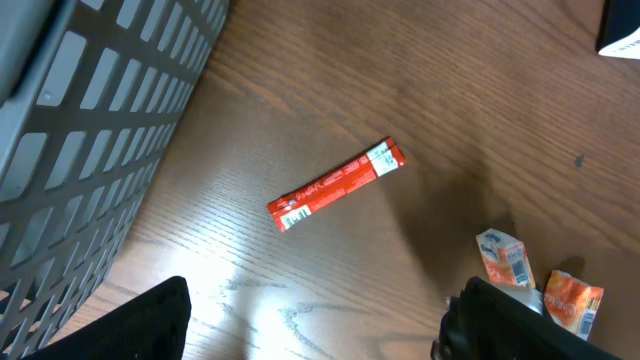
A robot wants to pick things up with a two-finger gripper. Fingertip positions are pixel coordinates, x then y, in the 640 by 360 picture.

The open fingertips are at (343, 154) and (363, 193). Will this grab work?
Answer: Yes

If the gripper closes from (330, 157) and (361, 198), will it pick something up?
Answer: Yes

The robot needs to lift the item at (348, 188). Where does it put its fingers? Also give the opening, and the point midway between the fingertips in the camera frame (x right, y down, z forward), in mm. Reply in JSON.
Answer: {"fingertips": [[325, 164], [346, 202]], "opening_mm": 50, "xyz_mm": [15, 4, 362]}

